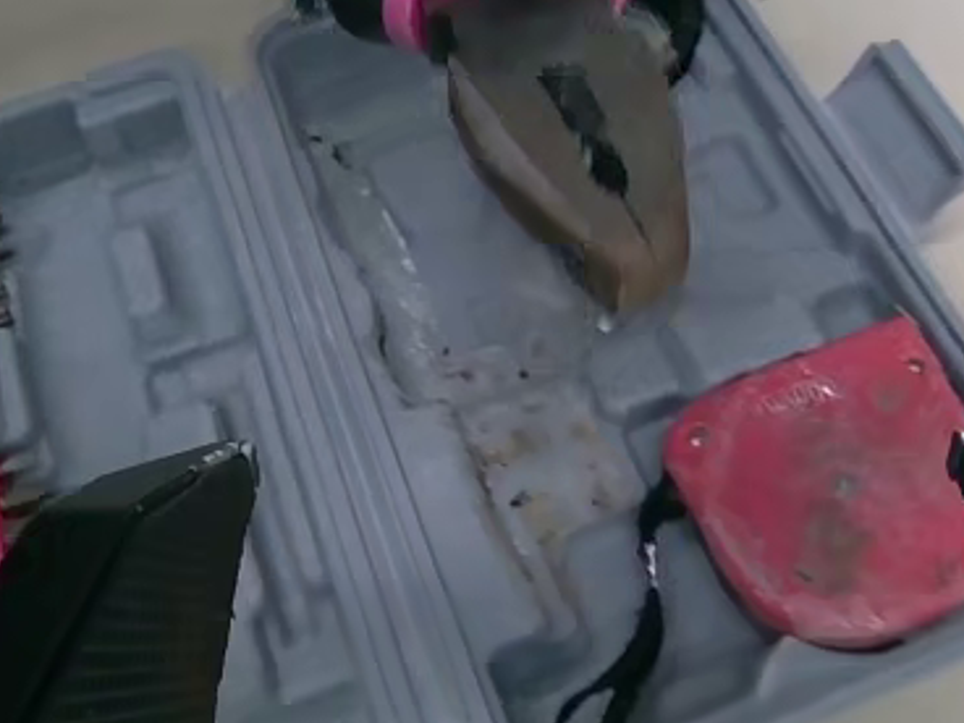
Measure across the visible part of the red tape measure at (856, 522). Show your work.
Physical span ≈ 5.8 cm
Opposite edges: (776, 361), (912, 633)
Span in the image = sqrt((912 - 776)^2 + (633 - 361)^2) = 304 px
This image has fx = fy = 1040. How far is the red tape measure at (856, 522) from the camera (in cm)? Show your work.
Distance = focal length * physical span / span in the image = 1040 * 5.8 / 304 = 19.8 cm
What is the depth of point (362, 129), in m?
0.262
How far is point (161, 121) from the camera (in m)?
0.257
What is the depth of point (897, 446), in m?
0.199
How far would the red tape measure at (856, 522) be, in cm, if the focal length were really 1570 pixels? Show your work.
Distance = focal length * physical span / span in the image = 1570 * 5.8 / 304 = 30.0 cm
